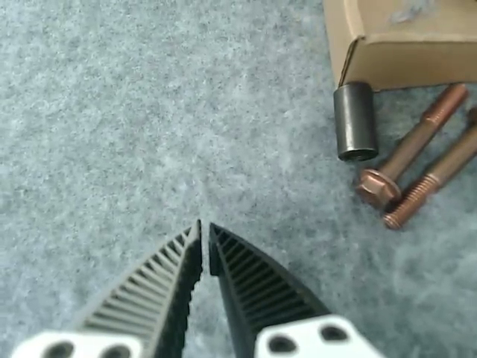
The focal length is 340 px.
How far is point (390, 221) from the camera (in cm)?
14.9
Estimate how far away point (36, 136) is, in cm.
19.2
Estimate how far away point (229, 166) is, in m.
0.169
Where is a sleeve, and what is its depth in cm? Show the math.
Location: (353, 121)
Edge pixels: (352, 81), (358, 160)
Apparent size = sqrt((358 - 352)**2 + (160 - 81)**2) = 79 px
Actual size ~ 3.7 cm
Distance from the camera = focal length * actual size / apparent size = 340 * 3.7 / 79 = 15.9 cm
